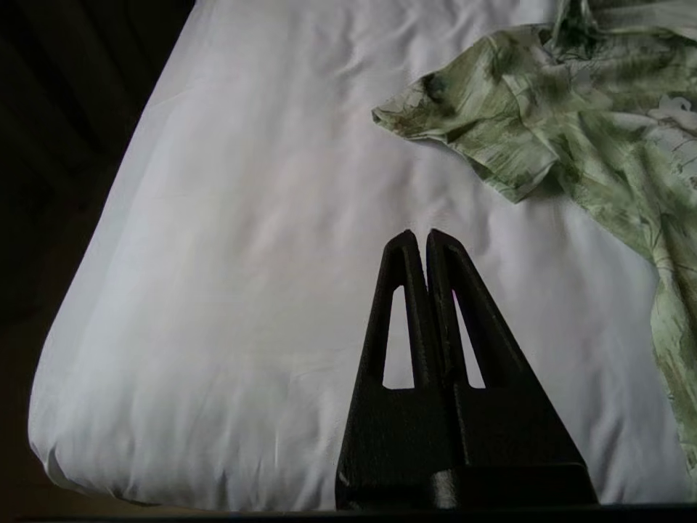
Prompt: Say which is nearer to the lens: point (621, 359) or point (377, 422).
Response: Point (377, 422) is closer to the camera.

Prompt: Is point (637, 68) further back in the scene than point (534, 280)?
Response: Yes.

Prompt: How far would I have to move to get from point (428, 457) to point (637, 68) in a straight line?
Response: Just about 51.7 cm.

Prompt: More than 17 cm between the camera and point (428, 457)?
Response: No.

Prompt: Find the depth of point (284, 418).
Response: 31.7 cm, roughly.

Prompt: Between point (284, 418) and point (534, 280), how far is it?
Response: Best guess: 20.6 cm.

